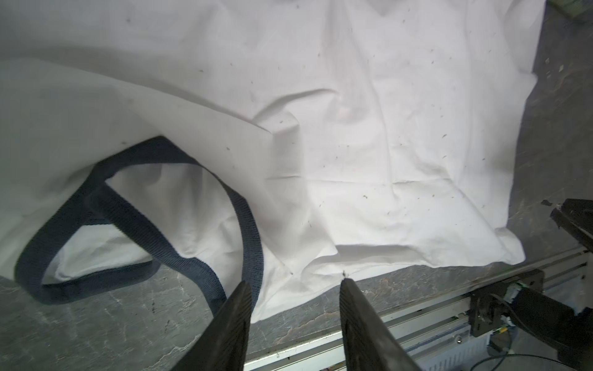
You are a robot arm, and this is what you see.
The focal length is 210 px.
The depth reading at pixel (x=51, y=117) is 5.4 in.
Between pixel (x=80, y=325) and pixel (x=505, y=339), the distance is 23.8 in.
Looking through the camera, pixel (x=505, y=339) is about 14.7 in away.
